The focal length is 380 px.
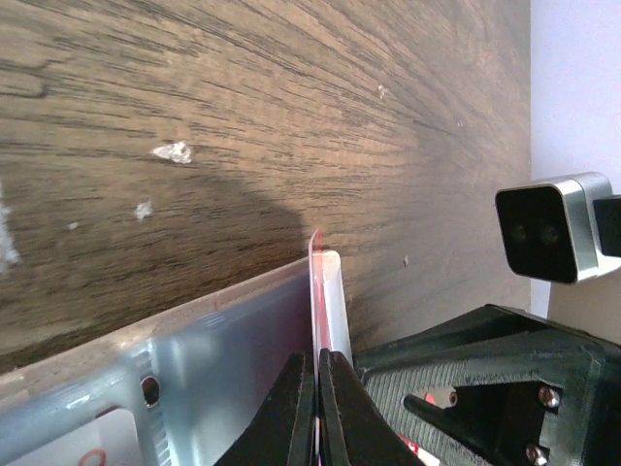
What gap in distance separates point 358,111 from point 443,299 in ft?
0.482

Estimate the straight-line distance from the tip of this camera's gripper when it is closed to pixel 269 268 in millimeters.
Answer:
37

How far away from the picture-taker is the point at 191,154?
0.096m

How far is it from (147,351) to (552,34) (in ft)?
2.279

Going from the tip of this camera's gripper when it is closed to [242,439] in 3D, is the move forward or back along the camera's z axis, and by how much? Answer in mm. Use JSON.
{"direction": "back", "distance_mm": 39}

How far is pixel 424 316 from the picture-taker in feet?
0.736

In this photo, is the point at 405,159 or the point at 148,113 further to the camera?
the point at 405,159

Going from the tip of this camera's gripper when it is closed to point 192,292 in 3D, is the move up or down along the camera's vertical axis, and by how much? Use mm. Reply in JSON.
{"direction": "up", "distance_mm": 20}

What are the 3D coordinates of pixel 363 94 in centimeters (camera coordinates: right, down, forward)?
(2.1, -6.1, 16.5)

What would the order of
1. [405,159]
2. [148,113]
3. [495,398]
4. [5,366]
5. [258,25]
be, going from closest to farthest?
[5,366] < [148,113] < [258,25] < [495,398] < [405,159]

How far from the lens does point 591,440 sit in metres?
0.124

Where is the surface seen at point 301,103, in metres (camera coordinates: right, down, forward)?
(-0.005, -0.046, 0.131)

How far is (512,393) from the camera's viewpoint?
0.143 meters

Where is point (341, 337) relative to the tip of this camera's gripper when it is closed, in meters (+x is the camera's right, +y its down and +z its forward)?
(0.010, 0.004, 0.050)

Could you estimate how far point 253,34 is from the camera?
0.113 meters

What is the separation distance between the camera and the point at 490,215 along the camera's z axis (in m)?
0.349

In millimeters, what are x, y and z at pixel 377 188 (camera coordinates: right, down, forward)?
(29, -22, 175)

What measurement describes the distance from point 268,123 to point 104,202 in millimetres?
56

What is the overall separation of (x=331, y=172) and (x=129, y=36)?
0.265 ft

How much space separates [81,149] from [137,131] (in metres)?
0.013

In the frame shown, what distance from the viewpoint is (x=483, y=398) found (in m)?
0.162

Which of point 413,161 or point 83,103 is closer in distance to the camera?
point 83,103

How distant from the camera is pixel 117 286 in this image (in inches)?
3.22

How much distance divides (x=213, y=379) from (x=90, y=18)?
0.086 meters

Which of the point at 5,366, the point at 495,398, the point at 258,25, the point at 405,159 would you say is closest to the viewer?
the point at 5,366

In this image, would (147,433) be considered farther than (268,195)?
No

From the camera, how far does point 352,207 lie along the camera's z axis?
0.158m
